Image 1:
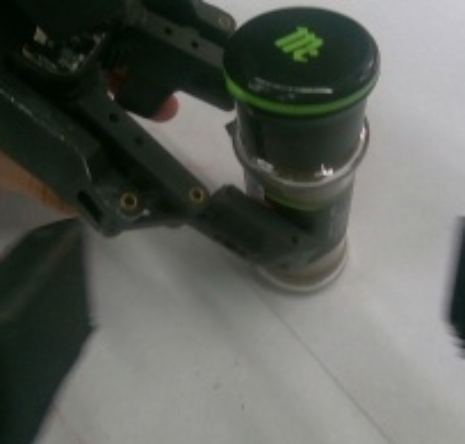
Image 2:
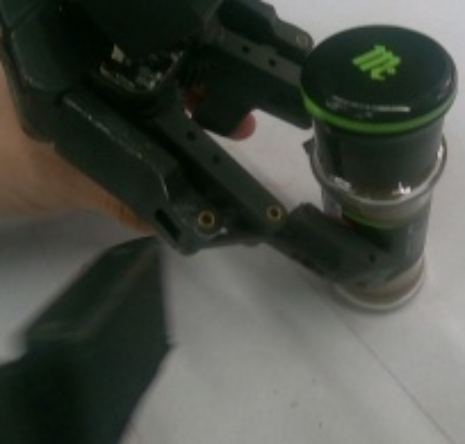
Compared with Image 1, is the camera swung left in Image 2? yes
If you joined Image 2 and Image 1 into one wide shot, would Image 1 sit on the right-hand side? yes
